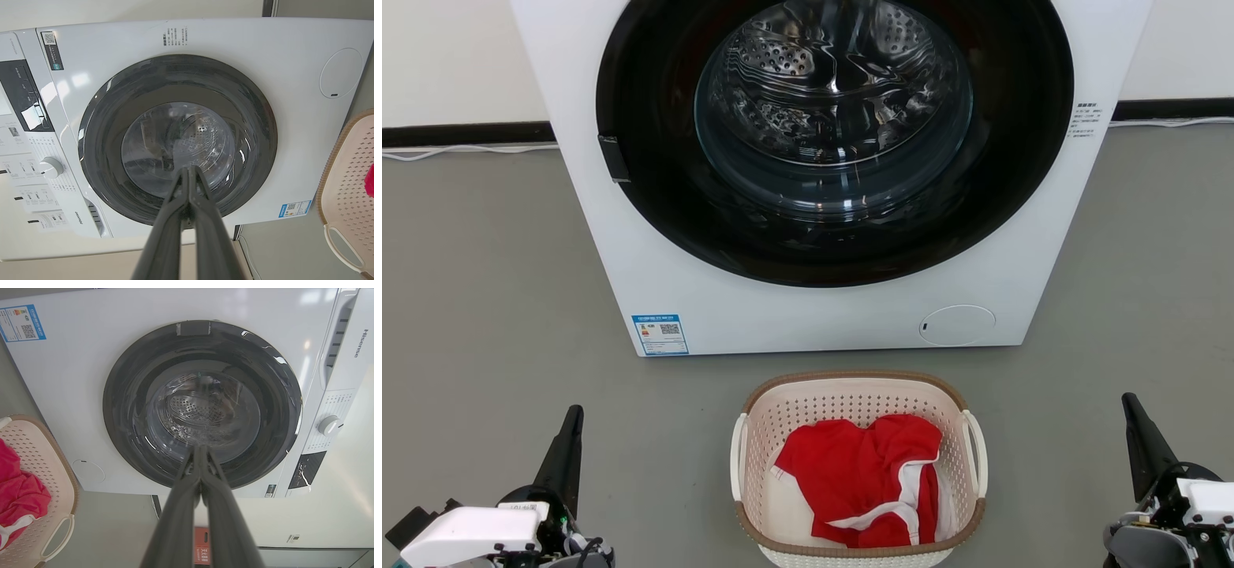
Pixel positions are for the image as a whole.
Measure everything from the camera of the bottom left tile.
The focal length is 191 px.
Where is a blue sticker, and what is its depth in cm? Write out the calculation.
Position in the image: (18, 323)
Endpoints: (16, 306), (20, 340)
Apparent size = √((20 - 16)² + (340 - 306)²) = 34 px
Real size ≈ 8.1 cm
Depth = focal length × real size / apparent size = 191 × 8.1 / 34 = 45.5 cm
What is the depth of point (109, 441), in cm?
62.1
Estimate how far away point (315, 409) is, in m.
0.55
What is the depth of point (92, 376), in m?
0.51
